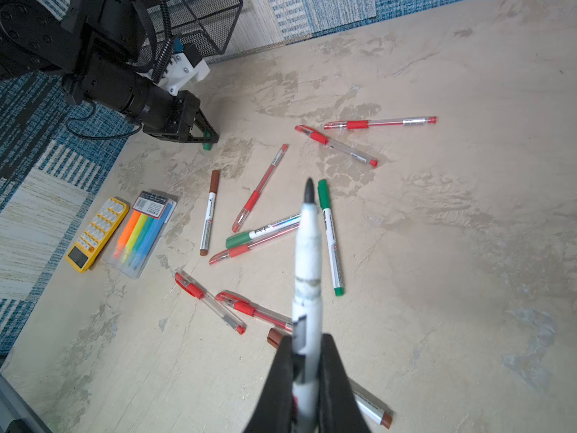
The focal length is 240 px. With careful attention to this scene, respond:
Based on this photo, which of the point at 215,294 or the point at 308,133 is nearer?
the point at 215,294

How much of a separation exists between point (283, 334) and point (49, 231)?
0.645 meters

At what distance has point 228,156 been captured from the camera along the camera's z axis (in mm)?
452

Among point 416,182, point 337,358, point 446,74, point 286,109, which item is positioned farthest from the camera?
point 286,109

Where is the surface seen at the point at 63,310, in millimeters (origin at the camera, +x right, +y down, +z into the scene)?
(-424, 165, 494)

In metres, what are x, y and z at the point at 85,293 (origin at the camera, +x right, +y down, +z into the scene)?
(-0.375, 0.134, 0.483)

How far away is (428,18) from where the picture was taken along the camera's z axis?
14.55 inches

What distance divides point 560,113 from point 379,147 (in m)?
0.187

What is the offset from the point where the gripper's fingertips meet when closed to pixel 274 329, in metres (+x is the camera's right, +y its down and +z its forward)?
(-0.023, 0.074, 0.194)

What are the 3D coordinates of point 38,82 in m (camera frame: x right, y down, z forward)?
(-0.545, -0.273, 0.570)

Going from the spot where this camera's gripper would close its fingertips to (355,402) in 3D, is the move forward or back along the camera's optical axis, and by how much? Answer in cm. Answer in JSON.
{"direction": "back", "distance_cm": 3.1}

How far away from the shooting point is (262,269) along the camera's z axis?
1.086 ft

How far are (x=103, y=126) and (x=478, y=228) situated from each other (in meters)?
0.842

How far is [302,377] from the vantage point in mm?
81

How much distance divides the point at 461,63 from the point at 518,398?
1.173 ft

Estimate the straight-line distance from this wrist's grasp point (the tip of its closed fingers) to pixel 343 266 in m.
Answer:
0.196

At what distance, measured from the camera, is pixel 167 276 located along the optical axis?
405 millimetres

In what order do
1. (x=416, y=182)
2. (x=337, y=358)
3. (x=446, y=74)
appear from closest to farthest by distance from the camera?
(x=337, y=358) < (x=416, y=182) < (x=446, y=74)

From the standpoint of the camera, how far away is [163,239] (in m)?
0.445

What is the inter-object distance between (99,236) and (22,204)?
21.9 cm

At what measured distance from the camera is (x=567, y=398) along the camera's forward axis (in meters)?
0.169

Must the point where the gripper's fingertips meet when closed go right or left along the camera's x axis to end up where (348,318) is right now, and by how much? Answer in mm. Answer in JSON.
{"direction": "right", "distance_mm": 58}

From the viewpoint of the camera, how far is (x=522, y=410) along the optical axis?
0.177 meters

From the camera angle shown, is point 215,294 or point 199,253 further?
point 199,253

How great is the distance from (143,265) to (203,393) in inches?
9.22

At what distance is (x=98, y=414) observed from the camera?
361 millimetres

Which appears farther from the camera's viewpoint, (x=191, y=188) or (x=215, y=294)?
(x=191, y=188)
